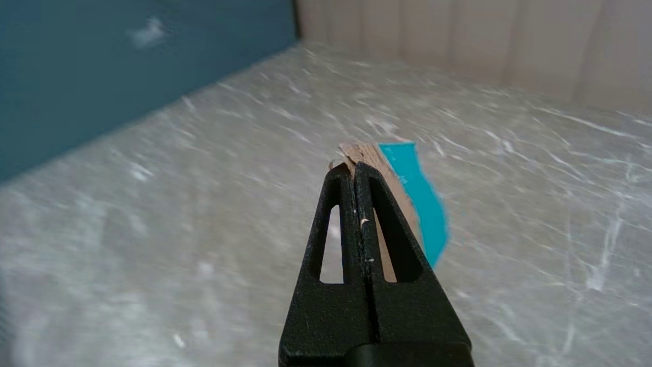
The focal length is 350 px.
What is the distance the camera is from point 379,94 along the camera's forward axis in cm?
44.9

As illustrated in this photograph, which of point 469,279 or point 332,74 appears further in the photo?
point 332,74

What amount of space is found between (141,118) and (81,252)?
233 millimetres

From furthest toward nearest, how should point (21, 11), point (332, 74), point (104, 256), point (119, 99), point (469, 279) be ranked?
1. point (332, 74)
2. point (119, 99)
3. point (21, 11)
4. point (104, 256)
5. point (469, 279)

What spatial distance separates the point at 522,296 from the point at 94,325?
284 mm

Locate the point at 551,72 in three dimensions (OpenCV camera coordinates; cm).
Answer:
(24.4, -11.9, 38.5)

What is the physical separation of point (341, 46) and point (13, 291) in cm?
51.6

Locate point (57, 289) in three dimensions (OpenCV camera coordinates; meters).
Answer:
(-0.207, 0.082, 0.270)

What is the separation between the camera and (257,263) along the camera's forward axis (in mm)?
266

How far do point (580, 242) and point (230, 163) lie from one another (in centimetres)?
30.9

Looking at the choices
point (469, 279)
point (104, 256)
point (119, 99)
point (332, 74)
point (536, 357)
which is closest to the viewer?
point (536, 357)

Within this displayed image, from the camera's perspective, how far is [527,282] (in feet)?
0.750

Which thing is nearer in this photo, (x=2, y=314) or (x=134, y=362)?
(x=134, y=362)

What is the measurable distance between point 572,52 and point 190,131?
1.400ft

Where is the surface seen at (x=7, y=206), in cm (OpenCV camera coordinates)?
(-32.6, 2.3, 35.9)

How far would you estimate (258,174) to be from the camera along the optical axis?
352mm

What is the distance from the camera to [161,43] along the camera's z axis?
463 millimetres

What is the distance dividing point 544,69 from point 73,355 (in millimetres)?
493

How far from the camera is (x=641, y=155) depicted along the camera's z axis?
30.7 cm

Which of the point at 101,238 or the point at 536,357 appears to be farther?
the point at 101,238

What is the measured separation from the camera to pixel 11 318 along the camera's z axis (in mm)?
255

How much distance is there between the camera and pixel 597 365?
188 millimetres

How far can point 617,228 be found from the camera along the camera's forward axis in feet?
0.828
